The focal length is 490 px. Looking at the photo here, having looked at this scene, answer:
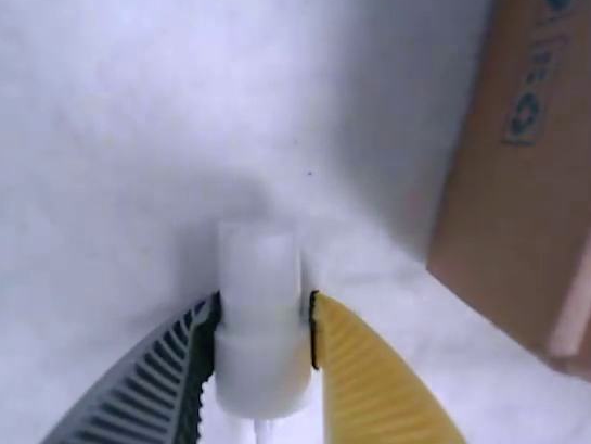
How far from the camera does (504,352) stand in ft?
0.461

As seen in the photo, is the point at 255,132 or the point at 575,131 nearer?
the point at 575,131

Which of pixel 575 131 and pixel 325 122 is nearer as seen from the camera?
pixel 575 131

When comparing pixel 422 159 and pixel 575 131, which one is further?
pixel 422 159

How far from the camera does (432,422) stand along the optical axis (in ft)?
0.290

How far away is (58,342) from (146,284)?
28mm

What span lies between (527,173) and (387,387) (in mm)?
50

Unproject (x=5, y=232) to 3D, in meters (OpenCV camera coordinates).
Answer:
(-0.075, 0.003, 0.124)

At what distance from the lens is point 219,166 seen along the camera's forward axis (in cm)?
12.8

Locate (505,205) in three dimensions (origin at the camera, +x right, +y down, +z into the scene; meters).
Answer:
(0.043, -0.003, 0.102)

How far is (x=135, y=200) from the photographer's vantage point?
0.127 m

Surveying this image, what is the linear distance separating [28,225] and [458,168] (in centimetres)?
11.3

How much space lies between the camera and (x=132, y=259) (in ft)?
0.421

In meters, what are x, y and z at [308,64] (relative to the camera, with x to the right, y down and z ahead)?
(0.003, -0.040, 0.128)

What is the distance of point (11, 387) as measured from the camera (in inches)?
5.07

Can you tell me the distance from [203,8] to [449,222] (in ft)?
0.271

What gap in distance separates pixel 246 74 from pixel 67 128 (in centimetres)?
4.8

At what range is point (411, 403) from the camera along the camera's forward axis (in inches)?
3.66

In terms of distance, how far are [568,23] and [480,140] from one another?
1.27 inches

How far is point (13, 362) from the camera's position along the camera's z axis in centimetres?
12.8

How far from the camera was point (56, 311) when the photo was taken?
0.418 ft
